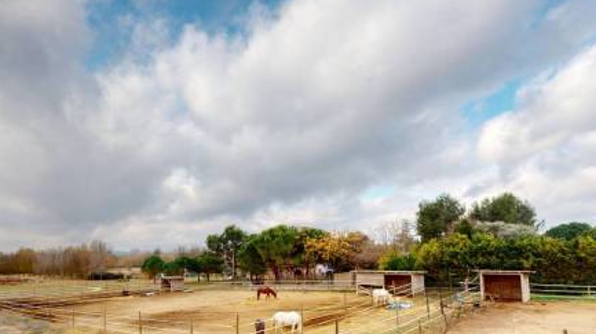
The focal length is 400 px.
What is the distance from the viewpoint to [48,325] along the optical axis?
20.9 meters

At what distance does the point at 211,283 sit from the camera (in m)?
50.1

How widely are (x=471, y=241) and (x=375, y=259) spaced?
17968 millimetres

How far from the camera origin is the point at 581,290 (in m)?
26.8

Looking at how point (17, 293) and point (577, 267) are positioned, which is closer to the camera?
point (577, 267)

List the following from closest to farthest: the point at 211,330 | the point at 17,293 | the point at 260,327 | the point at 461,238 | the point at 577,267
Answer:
1. the point at 260,327
2. the point at 211,330
3. the point at 577,267
4. the point at 461,238
5. the point at 17,293

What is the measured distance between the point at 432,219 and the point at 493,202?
11.9 m

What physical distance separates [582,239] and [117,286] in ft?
161

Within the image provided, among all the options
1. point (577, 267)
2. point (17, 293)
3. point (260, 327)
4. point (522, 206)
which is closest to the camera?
point (260, 327)

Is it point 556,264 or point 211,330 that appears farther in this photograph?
point 556,264

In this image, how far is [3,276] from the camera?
232 feet

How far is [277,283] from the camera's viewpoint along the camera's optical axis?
141 feet

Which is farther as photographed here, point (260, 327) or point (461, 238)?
point (461, 238)

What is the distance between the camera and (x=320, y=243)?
1721 inches

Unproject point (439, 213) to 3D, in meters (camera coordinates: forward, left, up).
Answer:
(51.23, -18.03, -6.19)

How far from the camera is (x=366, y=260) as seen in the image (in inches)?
1872

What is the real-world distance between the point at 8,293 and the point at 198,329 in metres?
36.4

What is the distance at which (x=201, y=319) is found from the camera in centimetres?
2156

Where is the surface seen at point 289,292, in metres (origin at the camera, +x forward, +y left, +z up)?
(37.57, 0.82, -12.17)

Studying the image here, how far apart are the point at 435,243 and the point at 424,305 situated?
10813mm

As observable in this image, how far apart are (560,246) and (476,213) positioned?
30.6 meters

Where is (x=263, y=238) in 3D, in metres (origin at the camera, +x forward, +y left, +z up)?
(45.37, 4.00, -8.42)

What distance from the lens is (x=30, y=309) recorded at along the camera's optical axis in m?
28.0
